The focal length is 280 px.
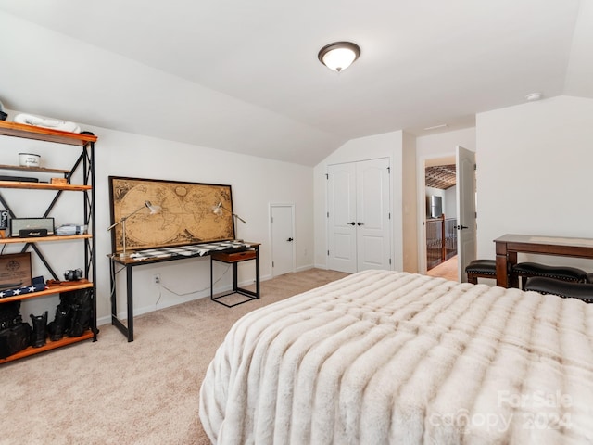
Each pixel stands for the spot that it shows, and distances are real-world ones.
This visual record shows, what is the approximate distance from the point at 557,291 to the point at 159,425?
2.96 m

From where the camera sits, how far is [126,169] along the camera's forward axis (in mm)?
3184

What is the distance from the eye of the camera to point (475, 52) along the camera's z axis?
2.27m

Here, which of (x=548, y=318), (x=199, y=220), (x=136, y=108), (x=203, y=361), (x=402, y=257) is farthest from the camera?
(x=402, y=257)

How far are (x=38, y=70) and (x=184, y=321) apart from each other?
2592 millimetres

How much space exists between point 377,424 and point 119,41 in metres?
2.78

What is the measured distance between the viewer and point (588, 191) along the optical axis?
3.12 metres

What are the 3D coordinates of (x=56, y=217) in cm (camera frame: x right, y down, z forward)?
(-235, -5, 271)

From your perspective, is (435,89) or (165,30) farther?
(435,89)

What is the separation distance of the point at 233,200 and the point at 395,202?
2.63m

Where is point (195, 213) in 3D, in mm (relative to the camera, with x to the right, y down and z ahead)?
(-1364, -118, 3732)

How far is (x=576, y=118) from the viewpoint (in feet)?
10.3

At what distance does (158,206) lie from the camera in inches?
131

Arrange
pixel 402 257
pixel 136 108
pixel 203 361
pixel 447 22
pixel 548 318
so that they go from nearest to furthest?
1. pixel 548 318
2. pixel 447 22
3. pixel 203 361
4. pixel 136 108
5. pixel 402 257

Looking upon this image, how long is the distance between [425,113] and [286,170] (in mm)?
2445

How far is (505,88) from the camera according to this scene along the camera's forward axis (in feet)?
9.70

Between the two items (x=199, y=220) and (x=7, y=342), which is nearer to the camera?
(x=7, y=342)

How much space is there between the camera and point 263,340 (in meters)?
1.14

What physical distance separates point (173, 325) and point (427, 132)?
182 inches

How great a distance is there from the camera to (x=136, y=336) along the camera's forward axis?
2693mm

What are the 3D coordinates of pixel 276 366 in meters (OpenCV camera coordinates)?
(-0.08, 0.55, 1.05)

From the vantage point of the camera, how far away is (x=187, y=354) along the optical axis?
2367 mm

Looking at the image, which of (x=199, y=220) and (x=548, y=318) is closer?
(x=548, y=318)
